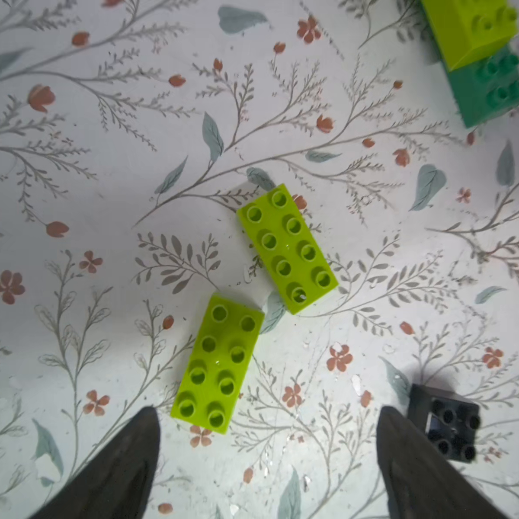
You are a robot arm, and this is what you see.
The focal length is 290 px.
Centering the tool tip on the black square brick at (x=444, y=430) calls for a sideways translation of 9.9 cm to the right.
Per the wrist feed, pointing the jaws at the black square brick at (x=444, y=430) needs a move down.
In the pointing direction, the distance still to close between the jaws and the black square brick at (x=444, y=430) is 4.4 cm.
